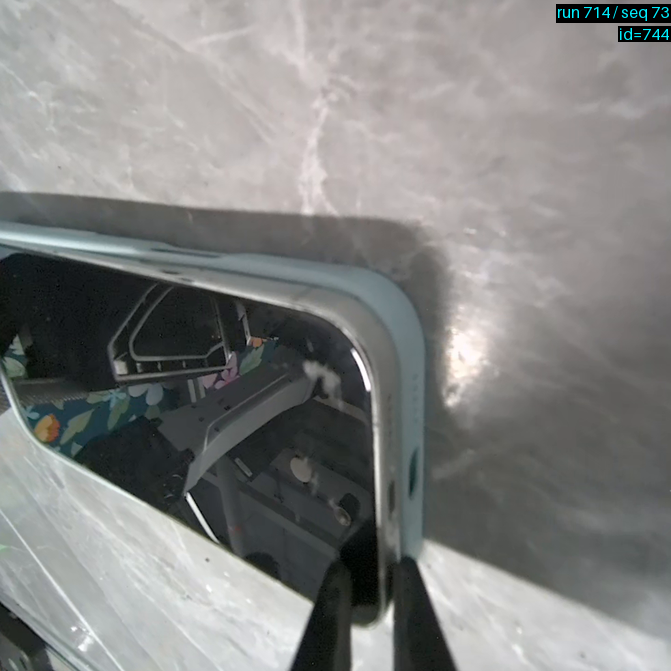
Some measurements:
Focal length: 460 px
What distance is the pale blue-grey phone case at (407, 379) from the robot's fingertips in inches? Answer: 1.7 inches away.
